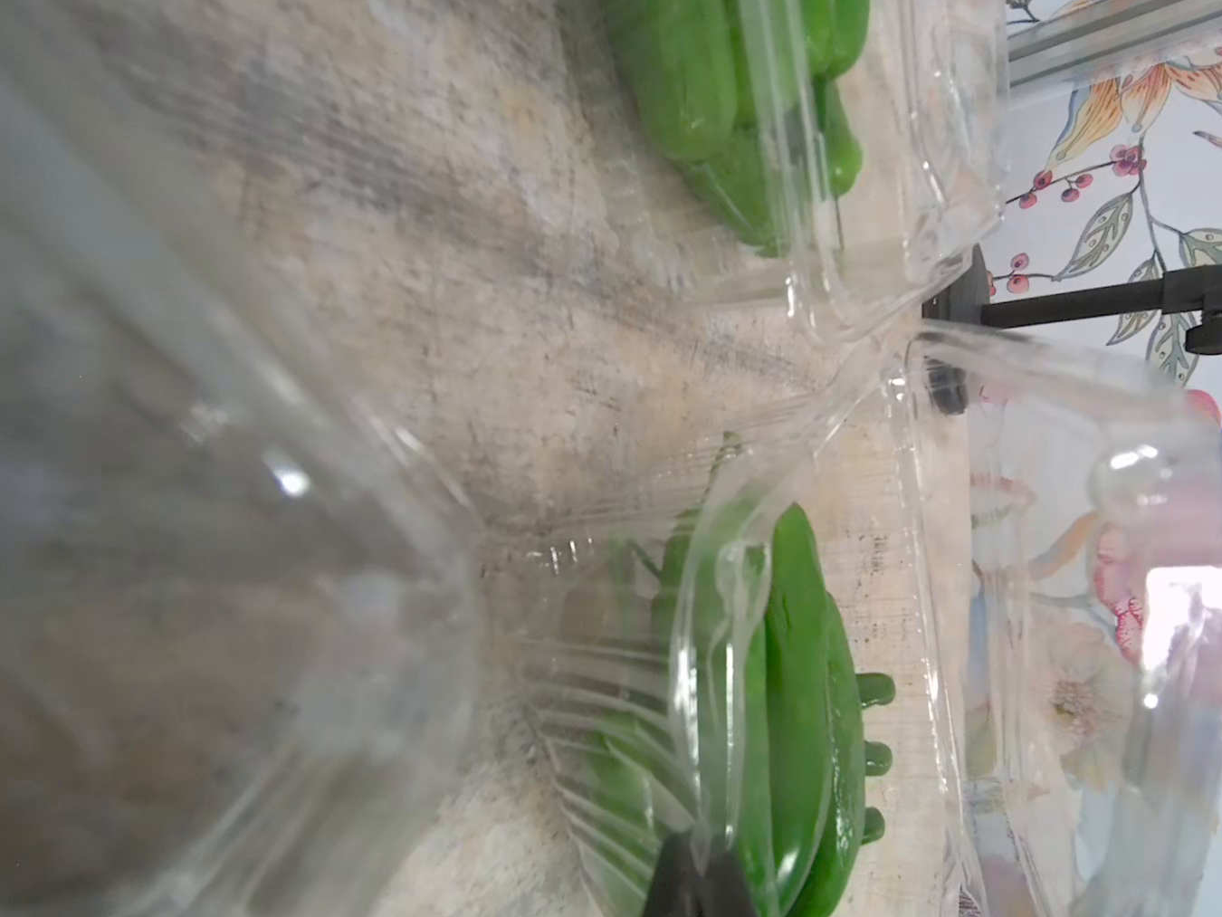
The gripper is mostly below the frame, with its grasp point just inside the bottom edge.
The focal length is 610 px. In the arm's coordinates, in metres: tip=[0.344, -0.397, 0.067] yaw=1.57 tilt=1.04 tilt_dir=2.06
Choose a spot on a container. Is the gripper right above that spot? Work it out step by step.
Container: pixel (163, 580)
Spot straight below the gripper: (484, 784)
Offset right in the picture ≈ -0.050 m
Offset up in the picture ≈ 0.045 m
Picture right, in the arm's axes = (cos(yaw), sin(yaw)) = (cos(1.57), sin(1.57)) = (0.001, 1.000)
Picture up, in the arm's axes = (-sin(yaw), cos(yaw)) = (-1.000, 0.001)
Move = offset right · picture right + offset up · picture up = -0.050 · (0.001, 1.000) + 0.045 · (-1.000, 0.001) = (-0.045, -0.050) m
Goal = tip + move = (0.344, -0.397) + (-0.045, -0.050) = (0.299, -0.447) m
Distance to move = √((-0.045)² + (-0.050)²) = 0.067 m
Lined up (within 0.02 m)? 0.067 ≥ 0.02, so no
